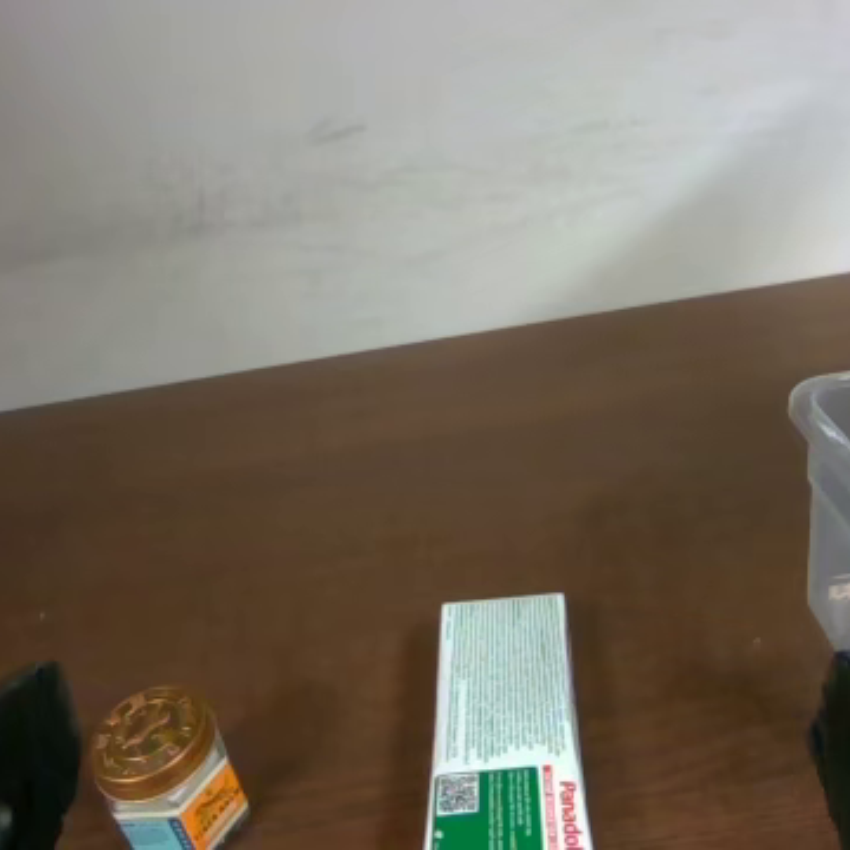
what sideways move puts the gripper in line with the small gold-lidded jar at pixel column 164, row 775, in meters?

From here, 0.090 meters left.

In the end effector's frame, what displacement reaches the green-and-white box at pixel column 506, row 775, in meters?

It's 0.018 meters right, 0.135 meters down and 0.100 meters forward in the gripper's frame.

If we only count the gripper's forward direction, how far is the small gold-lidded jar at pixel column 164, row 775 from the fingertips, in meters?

Estimated 0.095 meters.

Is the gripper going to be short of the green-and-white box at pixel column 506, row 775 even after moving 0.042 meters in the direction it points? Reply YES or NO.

YES

